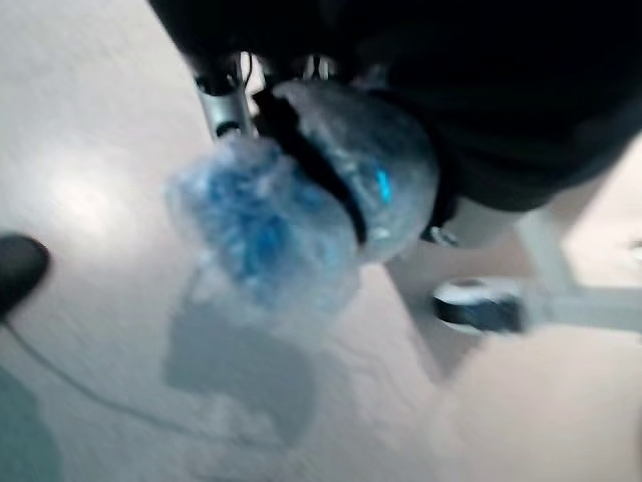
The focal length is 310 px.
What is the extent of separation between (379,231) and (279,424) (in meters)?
0.404

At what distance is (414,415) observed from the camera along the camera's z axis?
0.495 metres

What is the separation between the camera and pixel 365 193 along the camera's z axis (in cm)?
7.4

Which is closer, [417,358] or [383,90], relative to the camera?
[383,90]

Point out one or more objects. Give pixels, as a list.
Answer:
- bed caster [477,306]

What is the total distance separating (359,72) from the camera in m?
0.078

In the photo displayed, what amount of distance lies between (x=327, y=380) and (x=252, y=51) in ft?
1.384

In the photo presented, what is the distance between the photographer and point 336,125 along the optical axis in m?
0.077

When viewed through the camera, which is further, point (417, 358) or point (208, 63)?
point (417, 358)

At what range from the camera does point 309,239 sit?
0.234ft

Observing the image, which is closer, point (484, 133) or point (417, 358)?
point (484, 133)

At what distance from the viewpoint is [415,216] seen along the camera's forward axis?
0.275ft

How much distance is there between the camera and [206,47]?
0.084m

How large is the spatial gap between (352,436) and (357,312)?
17.3 centimetres

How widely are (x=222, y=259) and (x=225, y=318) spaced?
34.2 centimetres

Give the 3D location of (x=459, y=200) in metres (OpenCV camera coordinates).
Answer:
(0.038, -0.017, 0.090)

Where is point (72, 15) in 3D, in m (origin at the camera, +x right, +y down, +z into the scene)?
(-0.304, -0.290, 0.371)

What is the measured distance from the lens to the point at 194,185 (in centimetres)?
7.9
